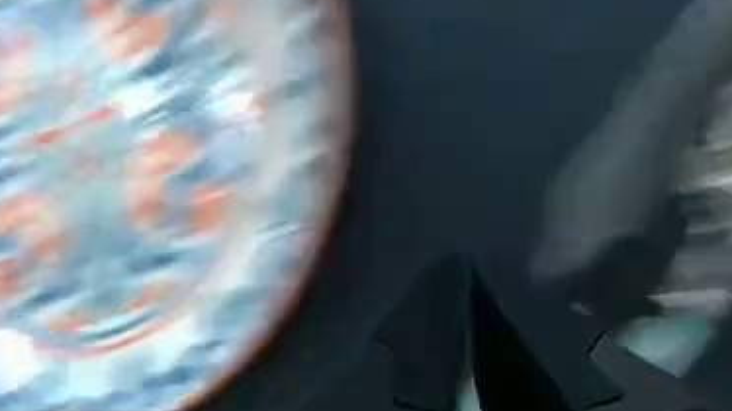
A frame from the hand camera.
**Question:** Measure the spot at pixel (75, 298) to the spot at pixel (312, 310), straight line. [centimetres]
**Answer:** Around 7.9 cm

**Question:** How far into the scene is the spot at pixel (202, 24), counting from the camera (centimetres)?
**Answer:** Around 20.3 cm

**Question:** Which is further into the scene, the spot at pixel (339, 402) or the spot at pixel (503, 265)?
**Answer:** The spot at pixel (503, 265)

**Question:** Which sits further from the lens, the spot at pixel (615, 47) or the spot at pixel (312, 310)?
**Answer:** The spot at pixel (312, 310)

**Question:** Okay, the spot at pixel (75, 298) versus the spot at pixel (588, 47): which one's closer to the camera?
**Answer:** The spot at pixel (588, 47)

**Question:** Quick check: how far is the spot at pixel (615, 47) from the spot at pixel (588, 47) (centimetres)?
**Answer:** Around 0.7 cm

